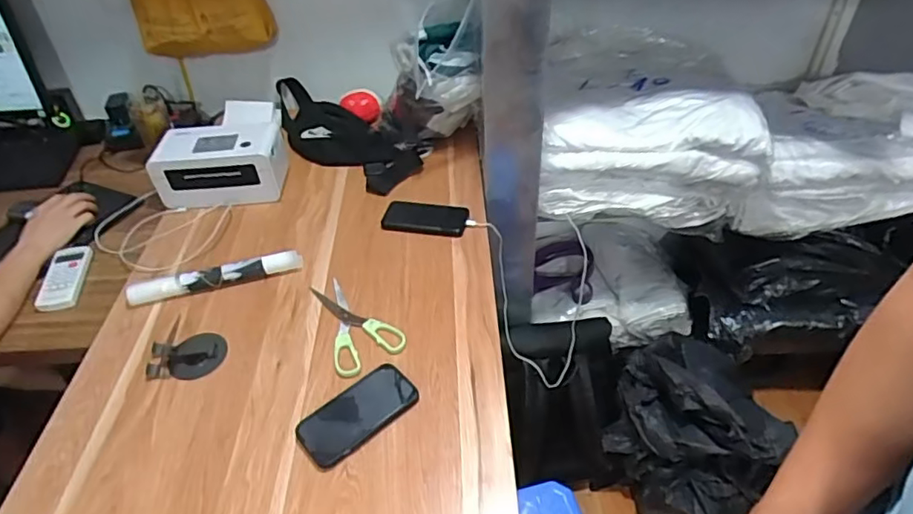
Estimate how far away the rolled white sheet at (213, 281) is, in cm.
90.5
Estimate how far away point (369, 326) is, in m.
0.835
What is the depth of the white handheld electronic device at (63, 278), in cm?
94.5
